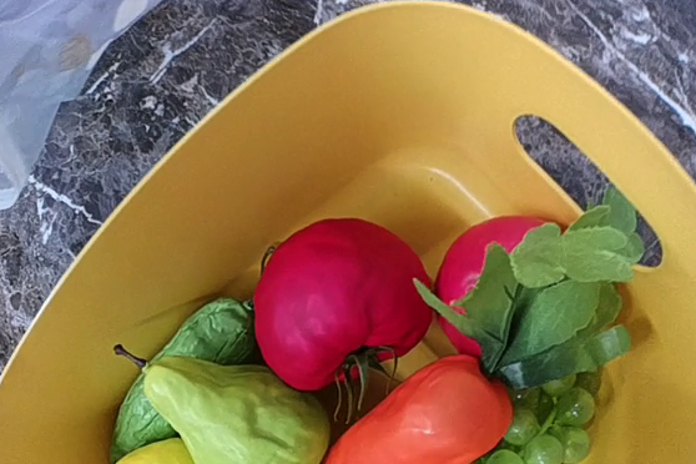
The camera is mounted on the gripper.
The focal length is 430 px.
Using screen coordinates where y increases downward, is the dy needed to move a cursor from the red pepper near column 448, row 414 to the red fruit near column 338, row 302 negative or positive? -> negative
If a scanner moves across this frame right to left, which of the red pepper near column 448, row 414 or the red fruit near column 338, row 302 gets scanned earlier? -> the red pepper
